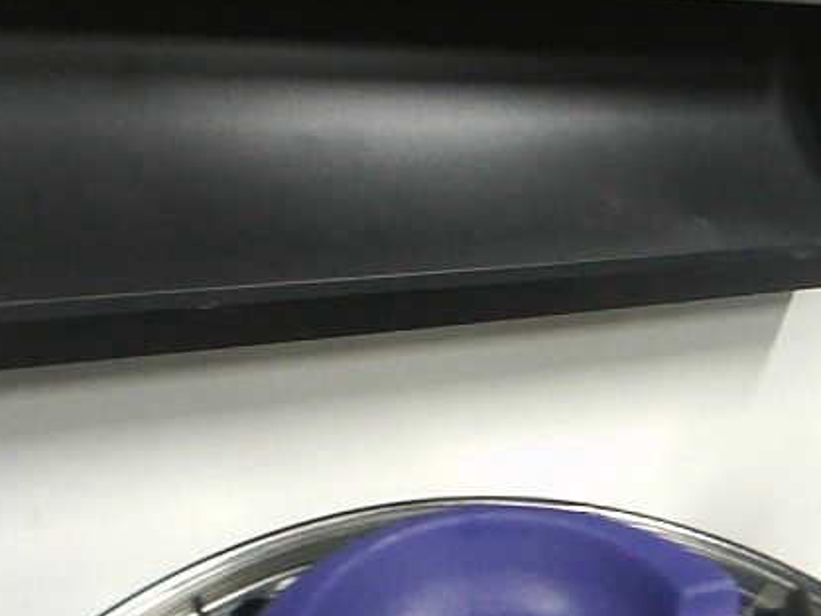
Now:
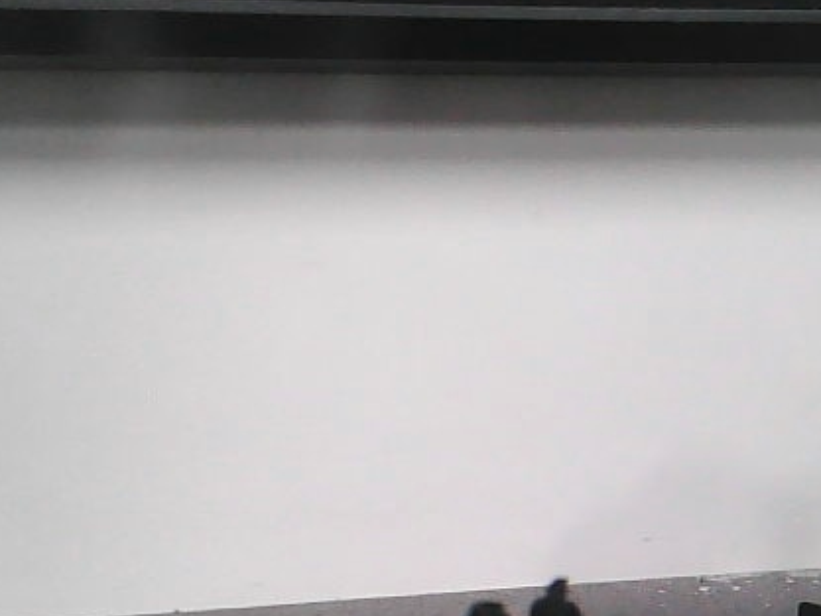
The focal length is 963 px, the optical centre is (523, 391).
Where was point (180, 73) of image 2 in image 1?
out of view
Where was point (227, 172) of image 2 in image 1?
out of view
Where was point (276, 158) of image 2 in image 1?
out of view
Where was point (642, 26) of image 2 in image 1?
[173, 309]
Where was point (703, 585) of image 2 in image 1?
out of view
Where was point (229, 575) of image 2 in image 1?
out of view
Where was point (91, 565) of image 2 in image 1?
out of view
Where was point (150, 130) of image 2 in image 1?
out of view
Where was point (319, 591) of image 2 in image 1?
out of view
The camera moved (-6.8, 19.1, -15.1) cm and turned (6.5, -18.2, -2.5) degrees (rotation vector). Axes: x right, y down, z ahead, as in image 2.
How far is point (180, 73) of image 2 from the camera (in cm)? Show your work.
Same point in image 1: out of view, so can't triangulate
Depth ≈ 51.3 cm
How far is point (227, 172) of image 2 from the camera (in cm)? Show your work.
Same point in image 1: out of view, so can't triangulate
Depth ≈ 52.8 cm
